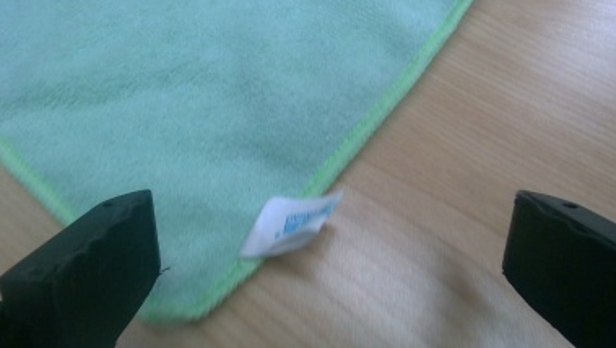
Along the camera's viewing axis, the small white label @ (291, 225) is 12.0cm out.
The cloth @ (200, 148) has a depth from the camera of 13.4cm.
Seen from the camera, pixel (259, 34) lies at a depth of 16.2cm.
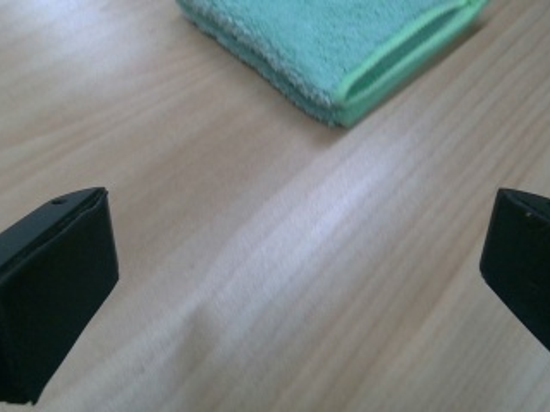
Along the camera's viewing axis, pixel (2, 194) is 16.2cm out.
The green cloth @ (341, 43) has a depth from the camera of 17.4cm.
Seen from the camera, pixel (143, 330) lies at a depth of 13.6cm.
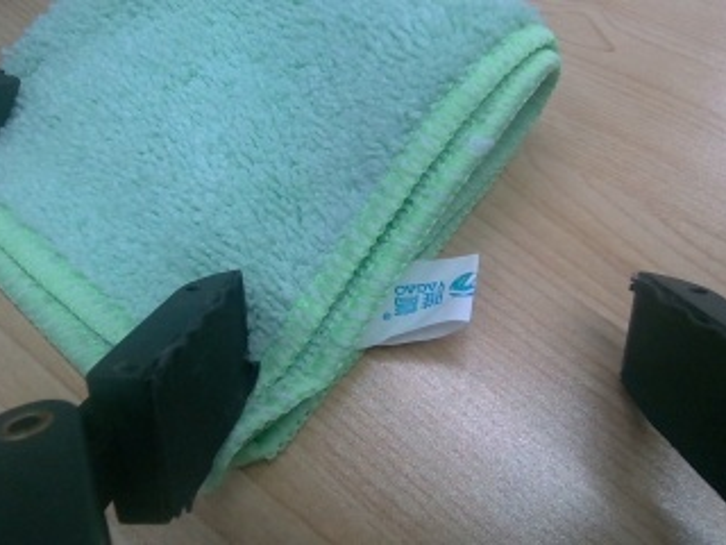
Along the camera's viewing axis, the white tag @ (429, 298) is 9.8cm out.
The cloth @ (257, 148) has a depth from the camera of 10.1cm.
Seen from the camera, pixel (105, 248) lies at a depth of 10.6cm.
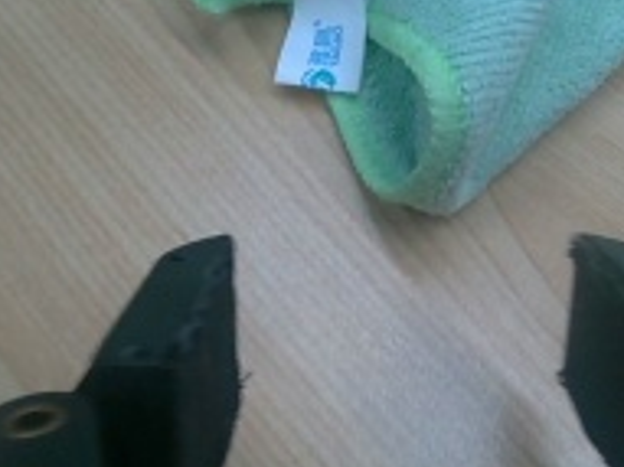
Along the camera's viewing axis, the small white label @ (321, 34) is 17.2cm out.
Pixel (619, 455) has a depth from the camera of 8.5cm.
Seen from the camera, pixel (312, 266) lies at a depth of 15.0cm.
